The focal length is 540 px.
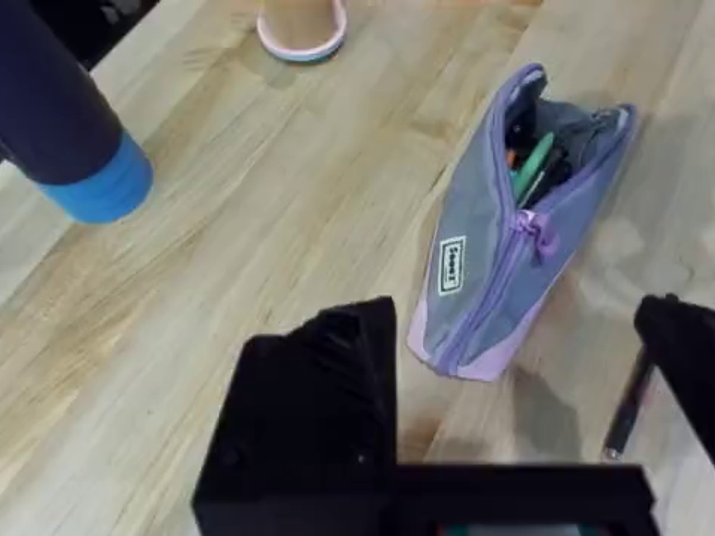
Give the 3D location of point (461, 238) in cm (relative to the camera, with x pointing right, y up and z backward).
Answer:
(6.9, 1.9, -35.5)

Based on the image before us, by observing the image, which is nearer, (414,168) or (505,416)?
(505,416)

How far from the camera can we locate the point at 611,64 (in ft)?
1.587

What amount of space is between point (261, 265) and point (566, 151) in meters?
0.252

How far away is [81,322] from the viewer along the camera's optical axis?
1.336ft

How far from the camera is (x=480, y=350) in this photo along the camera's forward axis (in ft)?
1.143

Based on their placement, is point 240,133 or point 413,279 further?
point 240,133

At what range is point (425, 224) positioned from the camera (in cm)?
42.8

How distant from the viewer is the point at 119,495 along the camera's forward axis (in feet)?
1.183

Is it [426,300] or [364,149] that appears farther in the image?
[364,149]

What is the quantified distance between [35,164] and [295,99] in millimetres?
207

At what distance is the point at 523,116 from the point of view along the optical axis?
407 millimetres

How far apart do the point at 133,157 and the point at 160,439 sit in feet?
0.682

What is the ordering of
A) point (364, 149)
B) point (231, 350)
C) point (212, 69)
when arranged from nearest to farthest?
point (231, 350), point (364, 149), point (212, 69)

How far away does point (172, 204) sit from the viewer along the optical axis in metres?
0.443

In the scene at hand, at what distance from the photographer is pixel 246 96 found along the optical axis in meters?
0.482

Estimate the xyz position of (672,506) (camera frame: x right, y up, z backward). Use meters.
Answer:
(0.208, -0.158, -0.343)

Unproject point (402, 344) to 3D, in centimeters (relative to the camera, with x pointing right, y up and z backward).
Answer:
(3.3, -5.6, -39.1)

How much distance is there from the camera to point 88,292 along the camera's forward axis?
0.416 metres

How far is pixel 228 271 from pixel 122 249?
0.084 meters

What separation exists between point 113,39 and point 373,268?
1.440 meters

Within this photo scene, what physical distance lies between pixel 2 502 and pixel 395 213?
330 millimetres

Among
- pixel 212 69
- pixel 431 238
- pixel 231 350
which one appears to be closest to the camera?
pixel 231 350
